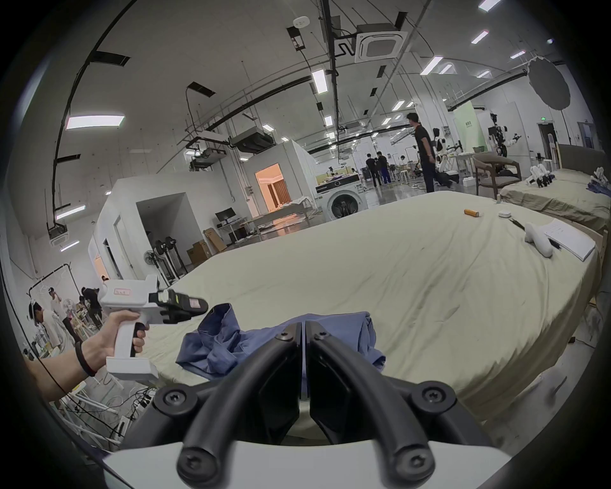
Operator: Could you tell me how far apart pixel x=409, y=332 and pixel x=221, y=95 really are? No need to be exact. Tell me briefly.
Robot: 7589 mm or so.
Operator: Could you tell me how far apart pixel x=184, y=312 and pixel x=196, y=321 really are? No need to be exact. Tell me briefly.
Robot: 272 mm or so.
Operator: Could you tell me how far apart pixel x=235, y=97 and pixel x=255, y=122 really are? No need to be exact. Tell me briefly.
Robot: 2336 mm or so.
